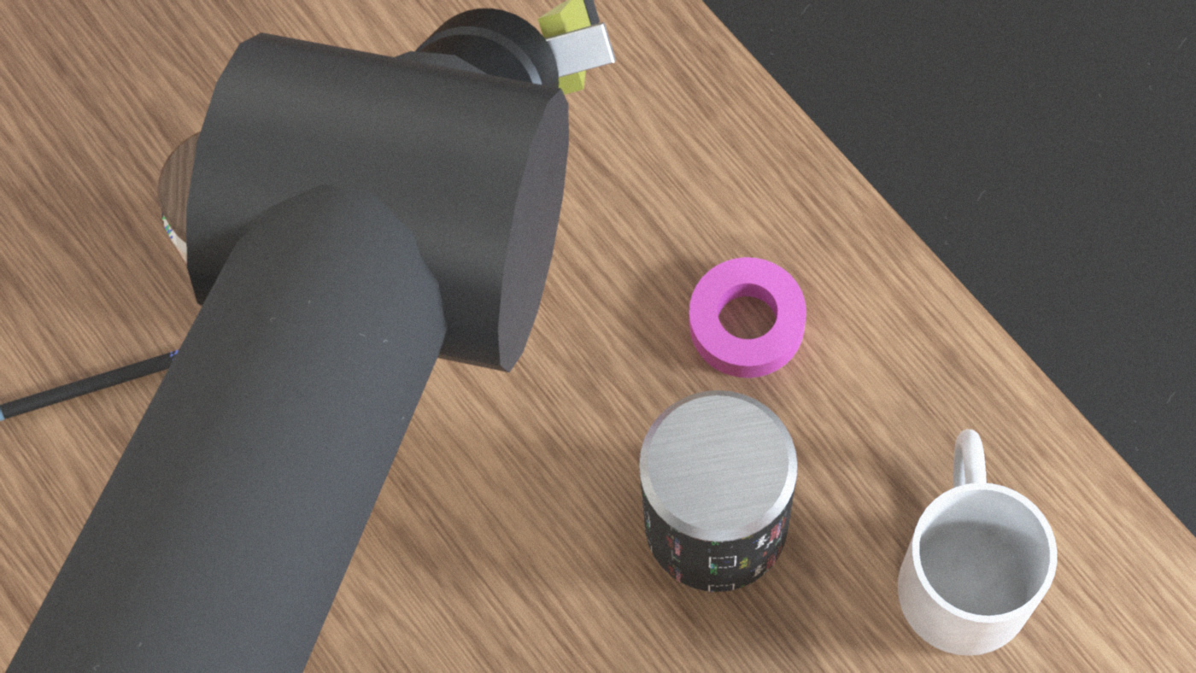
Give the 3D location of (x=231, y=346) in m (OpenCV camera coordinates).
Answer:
(-0.112, 0.003, 0.624)

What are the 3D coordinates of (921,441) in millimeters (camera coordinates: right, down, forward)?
(169, 55, 1069)

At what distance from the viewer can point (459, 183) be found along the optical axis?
664 mm

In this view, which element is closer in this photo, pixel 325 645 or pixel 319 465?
pixel 319 465

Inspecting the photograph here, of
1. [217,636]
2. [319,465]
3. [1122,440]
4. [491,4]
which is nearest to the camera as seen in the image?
[217,636]

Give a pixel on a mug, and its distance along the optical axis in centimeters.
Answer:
[976,561], 104.1 centimeters

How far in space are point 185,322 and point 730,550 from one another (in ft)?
1.117

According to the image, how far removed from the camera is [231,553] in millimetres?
578

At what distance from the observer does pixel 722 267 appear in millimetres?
1087

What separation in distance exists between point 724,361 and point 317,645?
25.6 centimetres

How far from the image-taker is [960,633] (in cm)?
98.6

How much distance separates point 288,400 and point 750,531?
0.378 metres

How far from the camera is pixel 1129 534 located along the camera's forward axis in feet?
3.433

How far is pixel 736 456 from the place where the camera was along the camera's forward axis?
0.956m

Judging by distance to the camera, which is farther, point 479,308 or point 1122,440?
point 1122,440

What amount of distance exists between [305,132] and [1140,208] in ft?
4.420

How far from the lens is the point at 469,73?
0.704 metres

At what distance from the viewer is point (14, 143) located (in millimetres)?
1154
